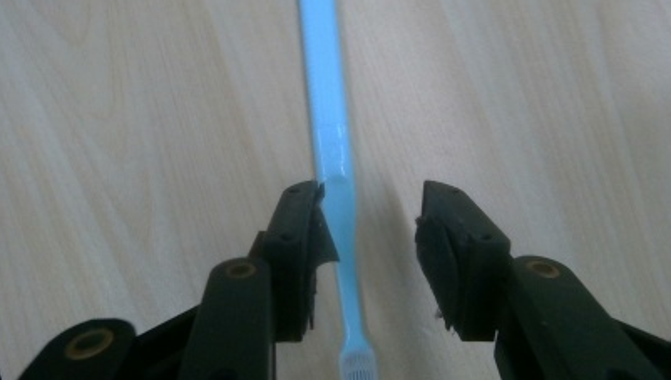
### i need the depth for the spot at pixel (220, 87)
A rough figure will do. Use a full sentence.
From the lens, the spot at pixel (220, 87) is about 13 cm away.

### Which has the larger depth value, the spot at pixel (365, 71) or the spot at pixel (432, 203)? Use a full sentence.
Between the spot at pixel (365, 71) and the spot at pixel (432, 203), the more distant from the lens is the spot at pixel (365, 71).

### Give a pixel on the toothbrush, and its distance along the optical axis in cm.
(333, 153), 13 cm

